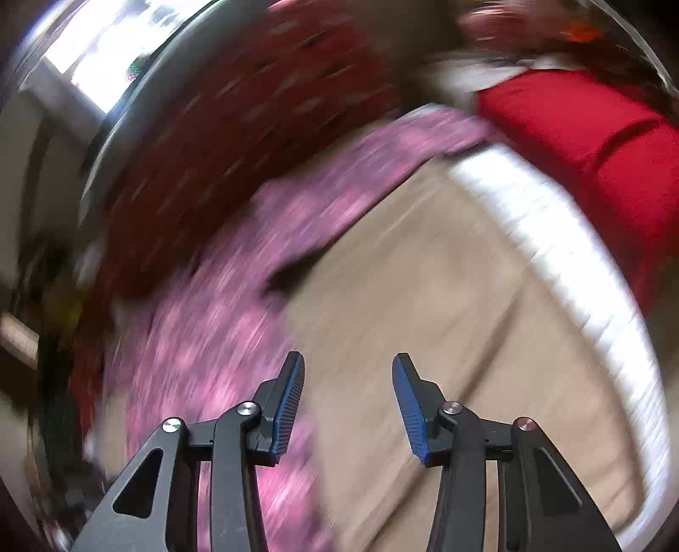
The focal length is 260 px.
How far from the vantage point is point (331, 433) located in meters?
0.17

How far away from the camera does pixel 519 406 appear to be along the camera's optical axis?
4.59 inches

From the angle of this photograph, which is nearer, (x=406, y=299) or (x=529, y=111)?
(x=406, y=299)

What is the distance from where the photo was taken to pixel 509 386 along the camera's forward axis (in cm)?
12.6

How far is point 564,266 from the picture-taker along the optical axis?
0.481ft

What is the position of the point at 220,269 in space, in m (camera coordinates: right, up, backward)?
(-0.194, 0.029, -0.383)

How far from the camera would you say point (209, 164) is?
0.44 m

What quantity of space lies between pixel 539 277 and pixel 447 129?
0.764 ft

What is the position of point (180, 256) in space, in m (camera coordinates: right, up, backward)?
(-0.428, 0.084, -0.597)

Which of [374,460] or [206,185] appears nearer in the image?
[374,460]

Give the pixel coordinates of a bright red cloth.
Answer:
[594, 140]

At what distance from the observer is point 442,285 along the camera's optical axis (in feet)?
0.59

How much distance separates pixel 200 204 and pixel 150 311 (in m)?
0.29

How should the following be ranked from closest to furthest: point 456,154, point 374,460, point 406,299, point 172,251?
point 374,460
point 406,299
point 456,154
point 172,251

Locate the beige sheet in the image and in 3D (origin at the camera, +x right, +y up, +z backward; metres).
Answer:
(446, 306), at (0.072, -0.013, -0.171)

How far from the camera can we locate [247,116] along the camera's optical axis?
1.263 ft

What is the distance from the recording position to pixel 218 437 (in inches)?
2.39

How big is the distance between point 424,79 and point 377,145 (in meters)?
0.40

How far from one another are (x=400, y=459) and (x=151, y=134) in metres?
0.63

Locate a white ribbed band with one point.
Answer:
[565, 272]
